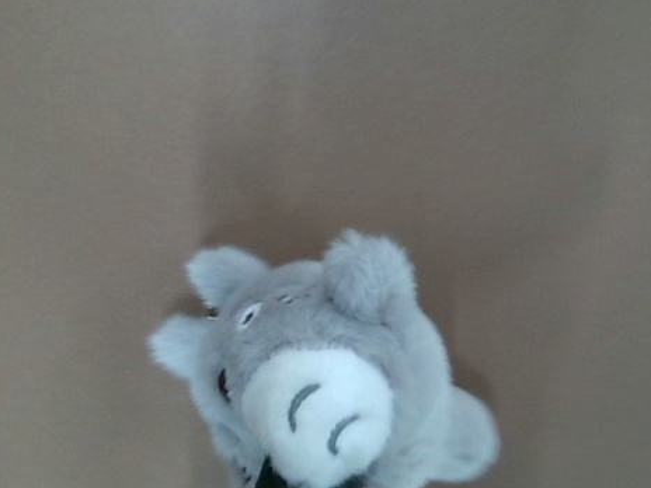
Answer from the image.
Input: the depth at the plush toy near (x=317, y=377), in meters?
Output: 0.133 meters
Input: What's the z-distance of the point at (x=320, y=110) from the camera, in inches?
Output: 7.0 inches
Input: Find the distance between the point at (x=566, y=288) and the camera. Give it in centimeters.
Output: 18.9 centimeters
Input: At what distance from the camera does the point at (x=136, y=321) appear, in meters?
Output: 0.194 meters
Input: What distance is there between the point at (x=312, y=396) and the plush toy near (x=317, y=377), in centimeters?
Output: 0.5 centimeters
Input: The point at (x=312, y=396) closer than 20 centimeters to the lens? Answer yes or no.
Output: yes
